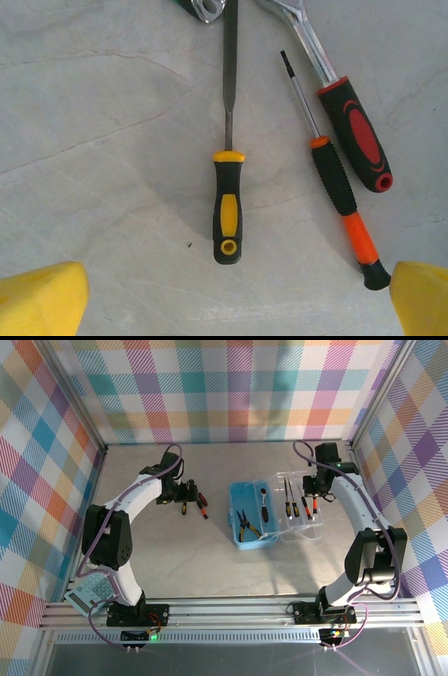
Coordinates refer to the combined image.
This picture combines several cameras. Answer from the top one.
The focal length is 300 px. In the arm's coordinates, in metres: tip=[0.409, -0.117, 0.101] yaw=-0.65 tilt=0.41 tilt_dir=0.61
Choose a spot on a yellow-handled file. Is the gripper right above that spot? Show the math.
Yellow-handled file: pixel (226, 210)
Where the gripper would land: (222, 225)
Gap right in the picture ≈ 0.002 m
Gap up in the picture ≈ 0.007 m
Picture right, in the arm's axes = (cos(yaw), sin(yaw)) = (cos(-0.65), sin(-0.65)) = (0.796, -0.605)
Picture up, in the arm's axes = (-sin(yaw), cos(yaw)) = (0.605, 0.796)
Move = gap right × picture right + gap up × picture up = 0.002 × (0.796, -0.605) + 0.007 × (0.605, 0.796) = (0.006, 0.004) m
Target = tip + move = (0.409, -0.117) + (0.006, 0.004) = (0.415, -0.113) m
Distance to move = √(0.006² + 0.004²) = 0.007 m
Lined up (within 0.02 m)? 0.007 < 0.02, so yes
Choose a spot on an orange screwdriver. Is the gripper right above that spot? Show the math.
Orange screwdriver: pixel (343, 210)
Where the gripper would land: (222, 225)
Gap right in the picture ≈ 0.068 m
Gap up in the picture ≈ 0.004 m
Picture right, in the arm's axes = (cos(yaw), sin(yaw)) = (cos(-0.65), sin(-0.65)) = (0.796, -0.605)
Picture up, in the arm's axes = (-sin(yaw), cos(yaw)) = (0.605, 0.796)
Move = gap right × picture right + gap up × picture up = 0.068 × (0.796, -0.605) + 0.004 × (0.605, 0.796) = (0.057, -0.038) m
Target = tip + move = (0.409, -0.117) + (0.057, -0.038) = (0.466, -0.155) m
Distance to move = √(0.057² + (-0.038)²) = 0.069 m
Lined up (within 0.02 m)? 0.069 ≥ 0.02, so no
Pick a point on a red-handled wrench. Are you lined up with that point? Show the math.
Red-handled wrench: pixel (361, 137)
Where the gripper would land: (222, 225)
Gap right in the picture ≈ 0.073 m
Gap up in the picture ≈ 0.045 m
Picture right, in the arm's axes = (cos(yaw), sin(yaw)) = (cos(-0.65), sin(-0.65)) = (0.796, -0.605)
Picture up, in the arm's axes = (-sin(yaw), cos(yaw)) = (0.605, 0.796)
Move = gap right × picture right + gap up × picture up = 0.073 × (0.796, -0.605) + 0.045 × (0.605, 0.796) = (0.085, -0.008) m
Target = tip + move = (0.409, -0.117) + (0.085, -0.008) = (0.494, -0.125) m
Distance to move = √(0.085² + (-0.008)²) = 0.085 m
Lined up (within 0.02 m)? 0.085 ≥ 0.02, so no
